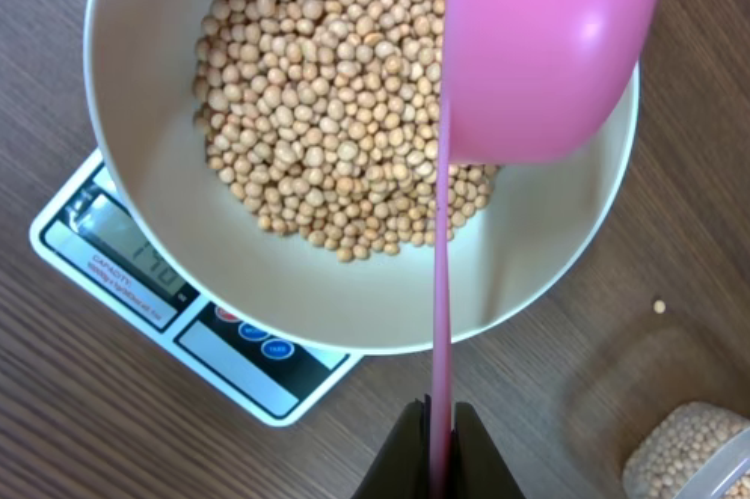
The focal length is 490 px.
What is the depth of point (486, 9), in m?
0.10
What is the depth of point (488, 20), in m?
0.10
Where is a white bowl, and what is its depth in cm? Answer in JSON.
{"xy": [332, 305], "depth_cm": 18.1}
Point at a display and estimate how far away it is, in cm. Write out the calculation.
Position in the image: (104, 225)
Edge pixels: (86, 209), (181, 285)
Apparent size = sqrt((181 - 86)^2 + (285 - 209)^2) = 122 px
Actual size ≈ 5.2 cm
Distance = focal length * actual size / apparent size = 490 * 5.2 / 122 = 20.9 cm
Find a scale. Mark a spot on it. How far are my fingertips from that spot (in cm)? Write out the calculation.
Where the fingertips would meet: at (438, 426), depth ≈ 9.5 cm
Scale: at (272, 374), depth ≈ 24.4 cm
Forward = object depth - fingertip depth = 24.4 - 9.5 = 14.9 cm
Right of the fingertips ≈ -8.4 cm
Down from the fingertips ≈ 2.9 cm
Distance = sqrt(forward^2 + right^2 + down^2) = sqrt(14.9^2 + (-8.4)^2 + 2.9^2) = 17.3 cm
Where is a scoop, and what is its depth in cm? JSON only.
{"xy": [544, 30], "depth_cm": 10.3}
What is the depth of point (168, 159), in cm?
16.3
